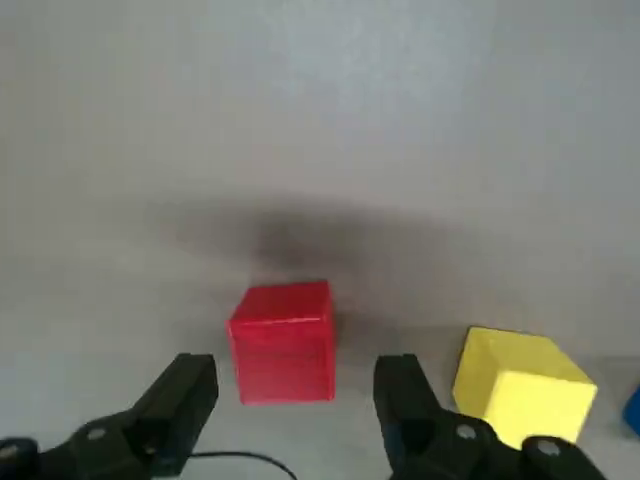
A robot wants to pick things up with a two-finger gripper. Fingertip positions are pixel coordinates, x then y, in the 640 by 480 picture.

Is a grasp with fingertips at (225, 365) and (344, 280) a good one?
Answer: Yes

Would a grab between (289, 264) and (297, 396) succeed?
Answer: Yes

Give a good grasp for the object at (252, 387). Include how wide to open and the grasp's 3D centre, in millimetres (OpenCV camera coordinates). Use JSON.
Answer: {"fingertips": [[226, 337], [350, 330]], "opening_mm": 70, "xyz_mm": [-20, 50, 217]}

